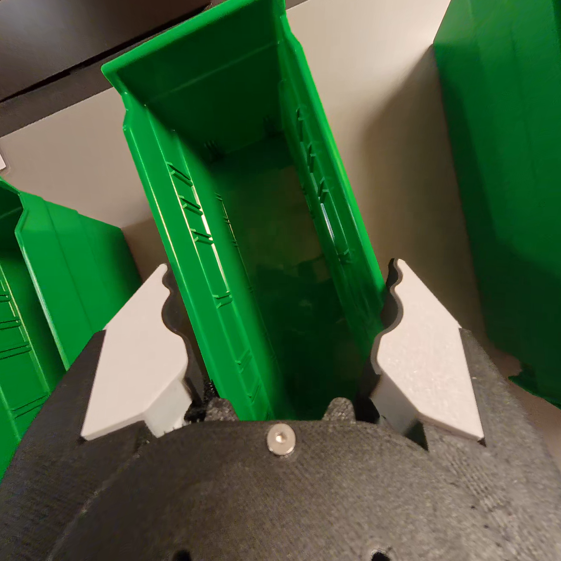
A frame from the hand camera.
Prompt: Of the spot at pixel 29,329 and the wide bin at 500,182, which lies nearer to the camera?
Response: wide bin at 500,182

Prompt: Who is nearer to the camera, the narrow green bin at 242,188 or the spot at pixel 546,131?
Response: spot at pixel 546,131

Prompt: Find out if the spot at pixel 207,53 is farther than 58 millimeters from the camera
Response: yes

